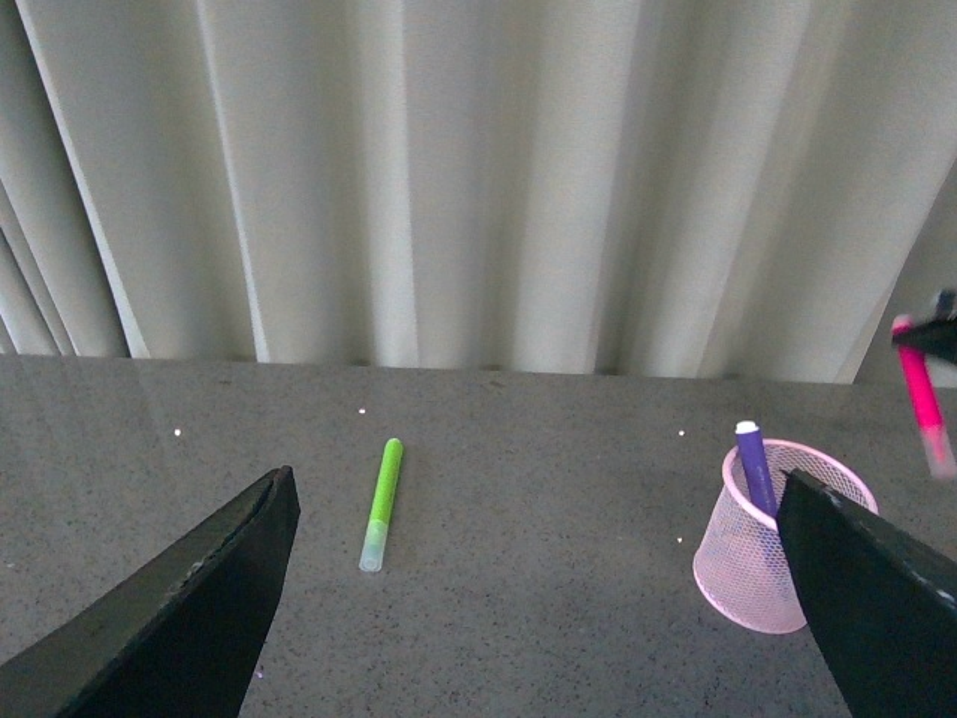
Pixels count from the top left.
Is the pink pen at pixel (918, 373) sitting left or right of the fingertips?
Right
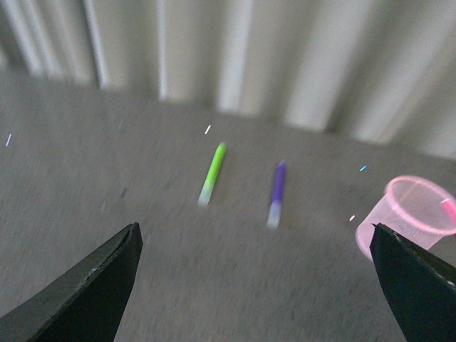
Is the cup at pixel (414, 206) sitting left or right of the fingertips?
Right
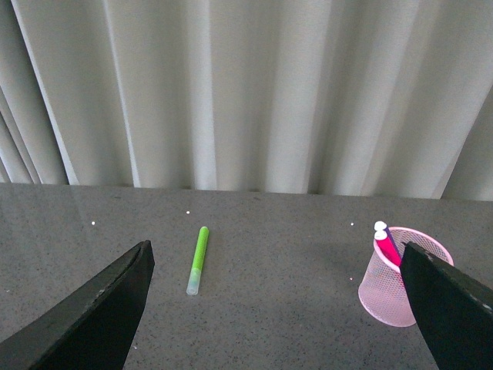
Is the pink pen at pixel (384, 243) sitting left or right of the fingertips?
Right
